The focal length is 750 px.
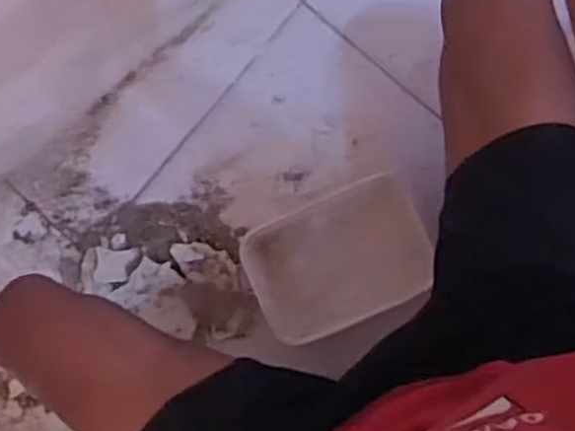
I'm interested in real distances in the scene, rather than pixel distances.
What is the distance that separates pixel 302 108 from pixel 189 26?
6.75 inches

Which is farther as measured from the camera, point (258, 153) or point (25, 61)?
point (258, 153)

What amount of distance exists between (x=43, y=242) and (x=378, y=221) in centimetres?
41.2

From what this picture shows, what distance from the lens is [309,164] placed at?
879 mm

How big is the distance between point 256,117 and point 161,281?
22.5cm

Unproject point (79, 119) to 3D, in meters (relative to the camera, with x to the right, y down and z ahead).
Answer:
(-0.252, -0.116, 0.907)

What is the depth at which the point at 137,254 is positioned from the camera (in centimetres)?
89.6

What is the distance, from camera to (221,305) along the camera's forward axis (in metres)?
0.891

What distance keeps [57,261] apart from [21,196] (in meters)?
0.092

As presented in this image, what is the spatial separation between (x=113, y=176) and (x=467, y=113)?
1.471ft

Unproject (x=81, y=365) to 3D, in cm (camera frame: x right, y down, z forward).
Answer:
(-18.3, 13.3, 67.0)

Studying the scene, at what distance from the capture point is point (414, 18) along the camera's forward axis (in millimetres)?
869

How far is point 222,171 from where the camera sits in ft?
2.946

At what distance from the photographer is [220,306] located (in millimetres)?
891

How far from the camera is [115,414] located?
0.671 m

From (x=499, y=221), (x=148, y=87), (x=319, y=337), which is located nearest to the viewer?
(x=499, y=221)

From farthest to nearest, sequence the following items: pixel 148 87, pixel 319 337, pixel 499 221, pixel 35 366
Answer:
pixel 148 87 → pixel 319 337 → pixel 35 366 → pixel 499 221

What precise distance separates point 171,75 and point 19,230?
26.8cm

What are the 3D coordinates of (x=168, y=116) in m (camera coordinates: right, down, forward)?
(-0.144, -0.119, 0.902)

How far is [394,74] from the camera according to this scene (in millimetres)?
877

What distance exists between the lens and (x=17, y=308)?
2.335ft

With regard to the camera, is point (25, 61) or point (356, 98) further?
point (356, 98)

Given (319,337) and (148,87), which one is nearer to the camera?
(319,337)
